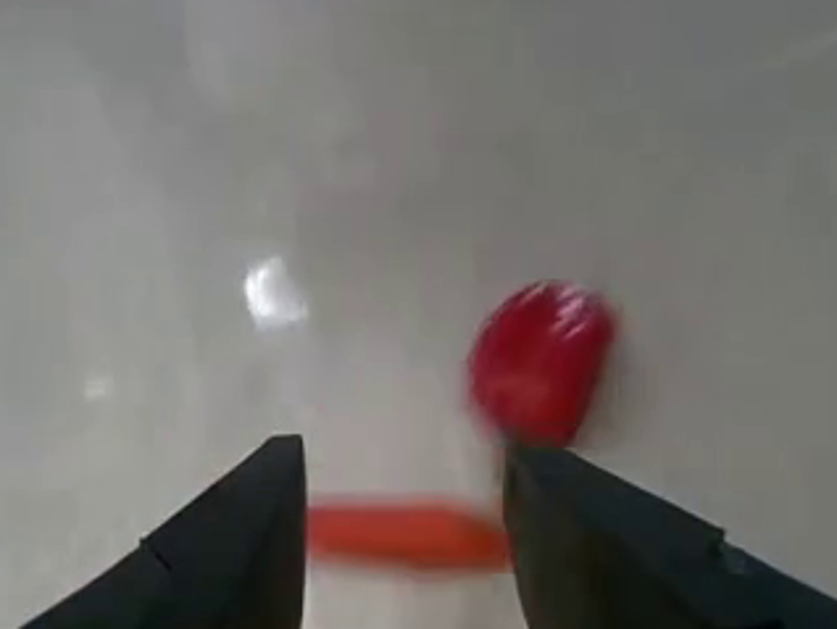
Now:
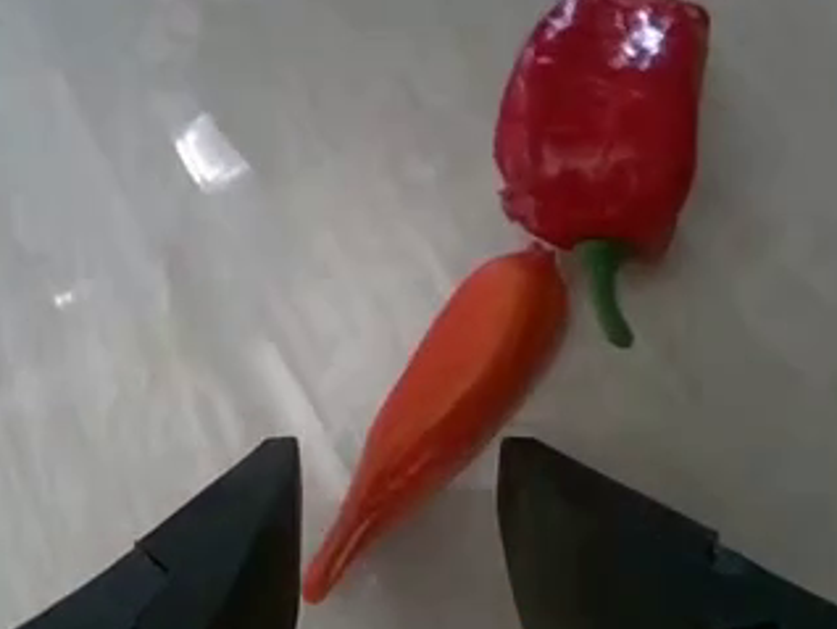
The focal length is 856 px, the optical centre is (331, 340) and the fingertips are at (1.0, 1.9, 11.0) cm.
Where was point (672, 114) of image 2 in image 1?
[579, 370]
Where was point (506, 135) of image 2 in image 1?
[476, 356]
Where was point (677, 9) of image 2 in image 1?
[598, 308]
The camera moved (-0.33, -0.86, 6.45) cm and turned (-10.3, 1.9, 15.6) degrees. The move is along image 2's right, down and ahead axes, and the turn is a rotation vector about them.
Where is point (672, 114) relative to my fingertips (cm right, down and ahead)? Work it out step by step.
Match in image 1: (579, 370)
Lens distortion: small
With the camera's turn undone = (579, 370) rotated by (10.3, -1.9, -15.6) degrees = (531, 153)
Shift in x = 531 - 672 = -141 px
Pixels from centre = 531 - 331 = 200 px
Depth = (focal length × move right - pixels from centre × move ahead) / shift = (856 × (-0.33) - 200 × 6.45) / (-141) = (-282.48 - 1290) / (-141) = -1572.48 / (-141) = 11.2 cm
Right of the camera = (x - centre x) × depth / focal length = (672 - 331) × 11.2 / 856 = 4.5 cm
Down from the camera = (y - centre y) × depth / focal length = (114 - 340) × 11.2 / 856 = -3.0 cm
From the fingertips = (right, down, depth) - fingertips = (4.5, -3.0, 11.2) - (1.0, 1.9, 11.0) = (3.5, -4.9, 0.2) cm
Between the fingers? no
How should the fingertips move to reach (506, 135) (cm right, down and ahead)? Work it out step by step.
Match in image 1: (476, 356)
Lens distortion: small
With the camera's turn undone = (476, 356) rotated by (10.3, -1.9, -15.6) degrees = (427, 167)
Shift in x = 427 - 506 = -79 px
Pixels from centre = 427 - 331 = 96 px
Depth = (focal length × move right - pixels from centre × move ahead) / shift = (856 × (-0.33) - 96 × 6.45) / (-79) = (-282.48 - 619.2) / (-79) = -901.68 / (-79) = 11.4 cm
Right of the camera = (x - centre x) × depth / focal length = (506 - 331) × 11.4 / 856 = 2.3 cm
Down from the camera = (y - centre y) × depth / focal length = (135 - 340) × 11.4 / 856 = -2.7 cm
From the fingertips = (right, down, depth) - fingertips = (2.3, -2.7, 11.4) - (1.0, 1.9, 11.0) = (1.3, -4.6, 0.4) cm
Between the fingers? no
